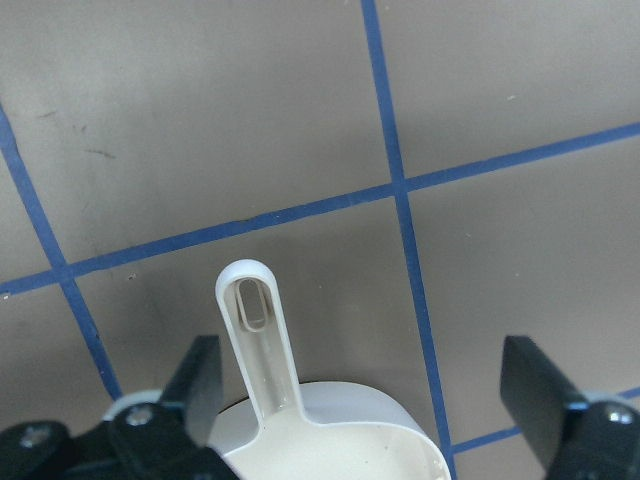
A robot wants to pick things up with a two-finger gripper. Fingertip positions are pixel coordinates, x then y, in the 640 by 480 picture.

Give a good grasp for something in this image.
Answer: [[230, 392], [269, 374]]

